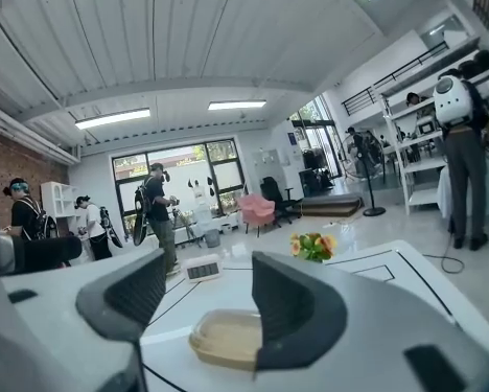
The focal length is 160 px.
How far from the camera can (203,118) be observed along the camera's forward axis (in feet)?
10.930

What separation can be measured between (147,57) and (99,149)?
9.044 feet

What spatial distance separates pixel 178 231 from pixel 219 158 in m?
2.090

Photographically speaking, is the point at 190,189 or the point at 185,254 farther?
the point at 190,189

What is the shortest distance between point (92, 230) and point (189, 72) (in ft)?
10.257

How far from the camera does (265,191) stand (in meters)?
3.886

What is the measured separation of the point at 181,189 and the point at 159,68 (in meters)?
2.670

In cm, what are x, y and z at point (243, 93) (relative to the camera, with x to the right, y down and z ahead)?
(3.9, -200.7, 276.2)

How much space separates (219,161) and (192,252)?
91.33 inches

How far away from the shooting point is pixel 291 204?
379.0 cm

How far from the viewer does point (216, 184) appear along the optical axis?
3.970m

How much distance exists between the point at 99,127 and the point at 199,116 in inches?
84.92

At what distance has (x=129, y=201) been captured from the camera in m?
3.213

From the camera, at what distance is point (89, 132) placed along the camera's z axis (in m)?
2.023

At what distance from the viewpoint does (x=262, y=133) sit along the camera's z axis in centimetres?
445.2

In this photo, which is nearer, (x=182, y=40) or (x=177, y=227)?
(x=182, y=40)

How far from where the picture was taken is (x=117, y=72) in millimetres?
1217

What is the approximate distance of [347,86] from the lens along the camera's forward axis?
3357 mm

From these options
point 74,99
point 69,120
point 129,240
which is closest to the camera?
point 74,99

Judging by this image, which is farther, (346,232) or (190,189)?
(190,189)

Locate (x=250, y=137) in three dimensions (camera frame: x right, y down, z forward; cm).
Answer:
(19.6, -163.2, 428.9)

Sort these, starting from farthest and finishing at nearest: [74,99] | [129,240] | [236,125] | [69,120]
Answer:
[236,125], [129,240], [69,120], [74,99]

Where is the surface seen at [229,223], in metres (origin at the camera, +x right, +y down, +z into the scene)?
(-0.358, 0.666, 3.861)
